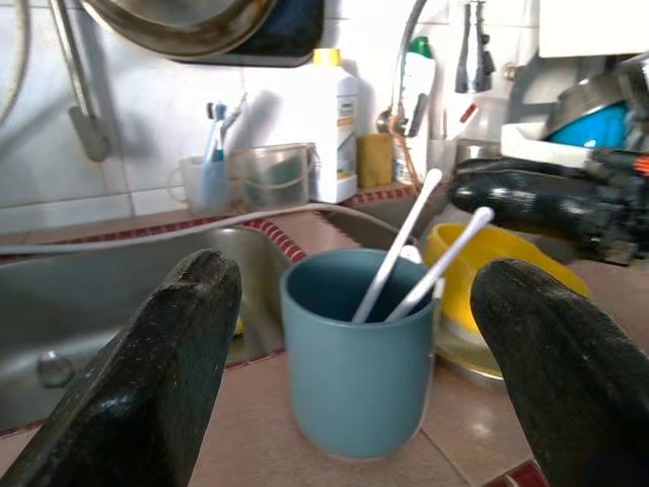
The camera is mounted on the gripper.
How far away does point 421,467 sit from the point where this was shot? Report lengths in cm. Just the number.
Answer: 22.0
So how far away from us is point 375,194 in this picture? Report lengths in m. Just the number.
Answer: 0.718
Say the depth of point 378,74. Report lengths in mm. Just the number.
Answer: 720
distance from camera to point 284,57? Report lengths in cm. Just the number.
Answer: 61.4
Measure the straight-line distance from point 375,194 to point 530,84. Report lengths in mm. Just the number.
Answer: 417
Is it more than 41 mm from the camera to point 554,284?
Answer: yes
